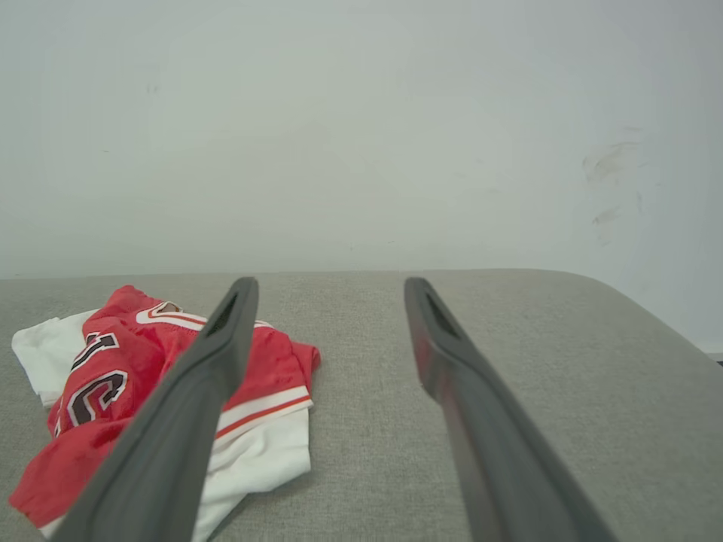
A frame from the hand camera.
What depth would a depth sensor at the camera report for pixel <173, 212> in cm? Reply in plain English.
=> Relative to the camera, pixel <173, 212> sits at a depth of 62.0 centimeters.
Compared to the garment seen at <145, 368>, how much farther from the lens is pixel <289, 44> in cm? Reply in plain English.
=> The front-to-back separation from the garment seen at <145, 368> back to pixel <289, 44> is 30.0 centimeters.
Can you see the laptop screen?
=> No.
